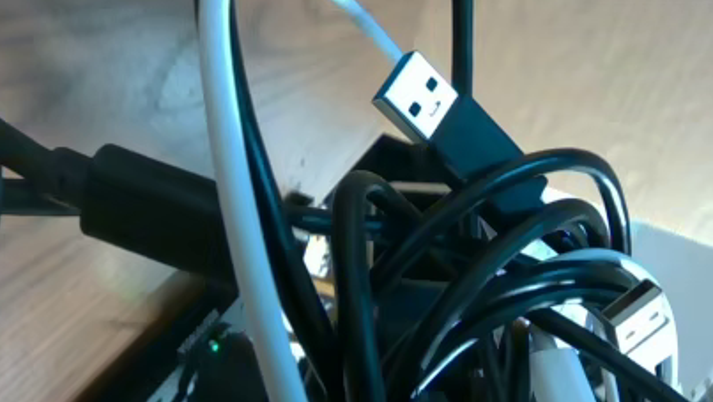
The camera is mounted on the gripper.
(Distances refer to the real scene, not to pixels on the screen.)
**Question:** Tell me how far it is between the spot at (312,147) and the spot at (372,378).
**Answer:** The segment joining the spot at (312,147) and the spot at (372,378) has a length of 0.49 m.

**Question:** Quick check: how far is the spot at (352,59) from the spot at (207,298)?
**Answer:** The vector from the spot at (352,59) to the spot at (207,298) has a length of 0.29 m.

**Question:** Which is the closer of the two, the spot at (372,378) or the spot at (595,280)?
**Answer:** Comparing how far the spot at (372,378) and the spot at (595,280) are from the camera, the nearer is the spot at (372,378).

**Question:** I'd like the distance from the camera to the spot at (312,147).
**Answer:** From the lens, the spot at (312,147) is about 0.57 m away.

